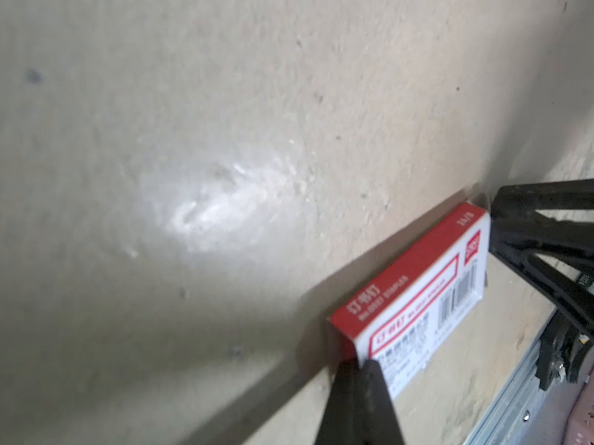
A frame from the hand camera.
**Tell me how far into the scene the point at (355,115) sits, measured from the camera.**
about 8.0 centimetres

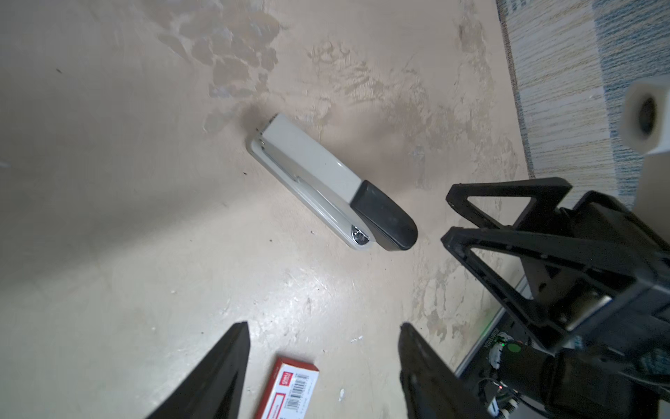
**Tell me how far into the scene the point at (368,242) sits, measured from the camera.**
about 25.3 centimetres

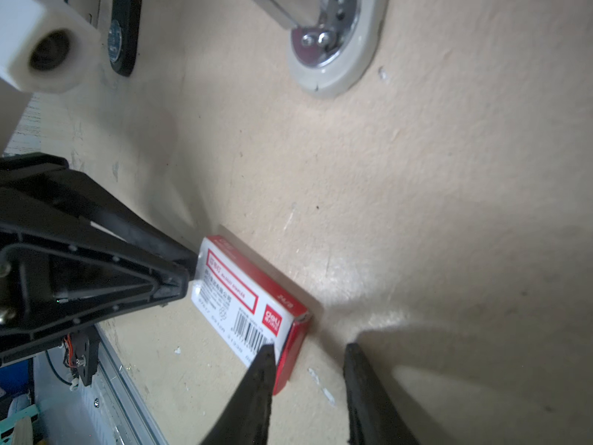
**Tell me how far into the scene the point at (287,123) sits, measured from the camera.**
about 11.0 centimetres

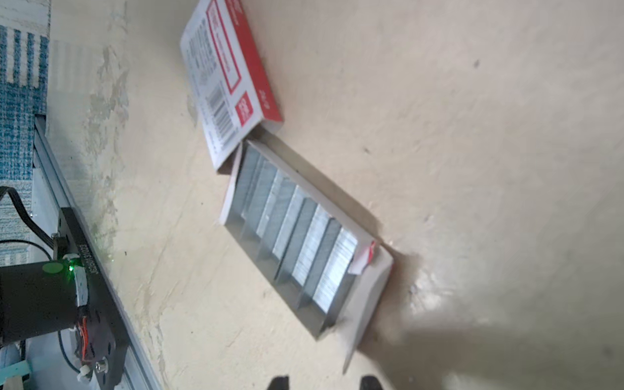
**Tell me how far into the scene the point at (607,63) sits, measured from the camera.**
about 6.7 centimetres

